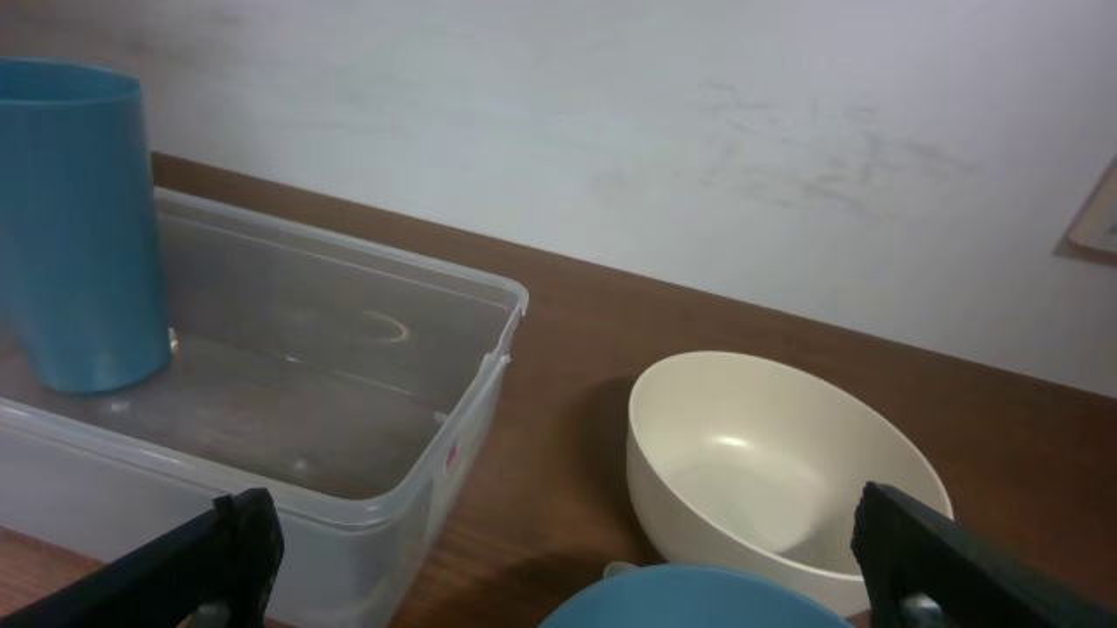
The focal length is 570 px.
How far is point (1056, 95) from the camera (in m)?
0.471
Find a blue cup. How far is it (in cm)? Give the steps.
Position in the image: (82, 285)
Endpoints: (68, 62), (89, 391)
Size in pixels = sqrt((89 - 68)^2 + (391 - 62)^2) = 330 px
Actual size: about 17.9 cm
Distance from the camera = focal length * actual size / size in pixels = 570 * 17.9 / 330 = 30.9 cm
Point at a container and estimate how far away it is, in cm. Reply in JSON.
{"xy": [320, 400], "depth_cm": 36.4}
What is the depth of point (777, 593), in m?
0.217
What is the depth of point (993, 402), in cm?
52.2
